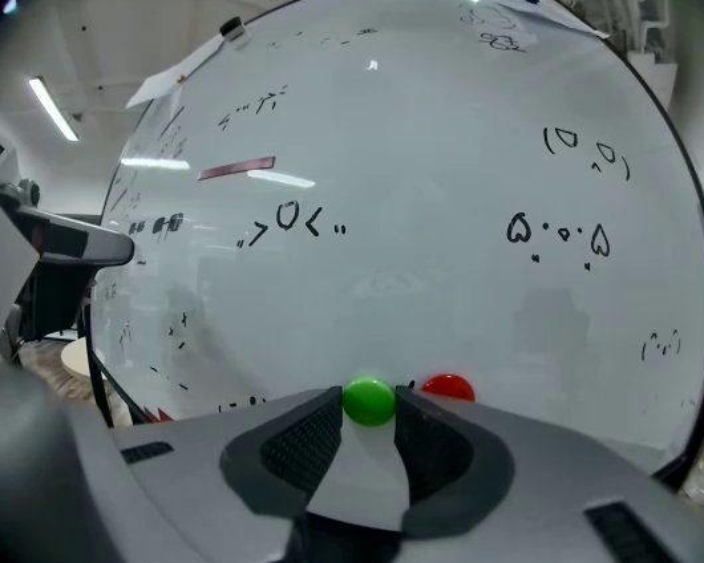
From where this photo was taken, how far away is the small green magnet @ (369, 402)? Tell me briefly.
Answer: The range from the camera to the small green magnet @ (369, 402) is 0.104 meters.
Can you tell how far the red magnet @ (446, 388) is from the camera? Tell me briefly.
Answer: From the viewpoint of this photo, the red magnet @ (446, 388) is 0.087 meters away.
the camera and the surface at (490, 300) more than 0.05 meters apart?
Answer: yes
